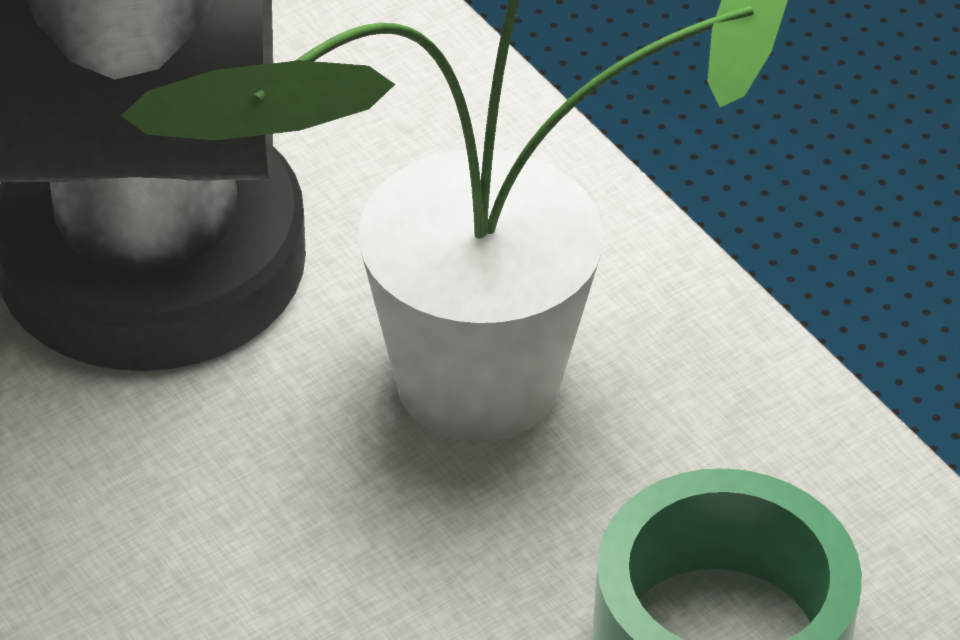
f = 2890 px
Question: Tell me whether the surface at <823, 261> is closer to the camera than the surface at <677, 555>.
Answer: no

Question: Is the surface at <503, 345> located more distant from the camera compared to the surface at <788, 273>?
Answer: no

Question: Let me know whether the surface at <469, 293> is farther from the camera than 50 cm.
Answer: yes

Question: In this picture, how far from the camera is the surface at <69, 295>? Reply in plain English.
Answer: Estimated at 120.1 cm.

